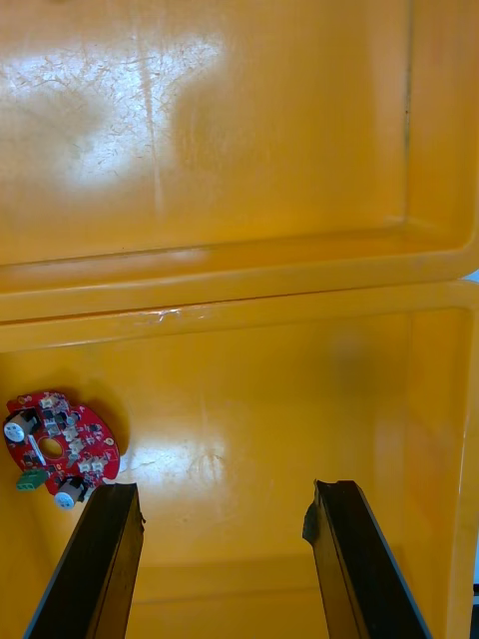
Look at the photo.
Of the spot at (210,70) and the spot at (192,425), which lies nearer to the camera? Reply in plain English.
The spot at (210,70) and the spot at (192,425) differ in depth, and the closer of them is the spot at (210,70).

In three-dimensional space, how far apart are the spot at (448,40) and the spare circuit board seen at (60,454)? Reply in plain English.
The spot at (448,40) and the spare circuit board seen at (60,454) are 347 mm apart.

Next: the spot at (448,40) or the spot at (48,575), which is closer to the camera? Reply in plain English.
Of the spot at (448,40) and the spot at (48,575), nearest the camera position is the spot at (448,40).

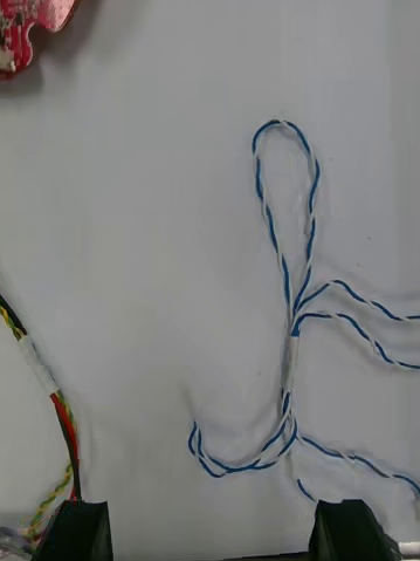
In three-dimensional space, how far apart are the spot at (219,368) and the spot at (379,206)? Reply in plain English.
The spot at (219,368) and the spot at (379,206) are 79 mm apart.

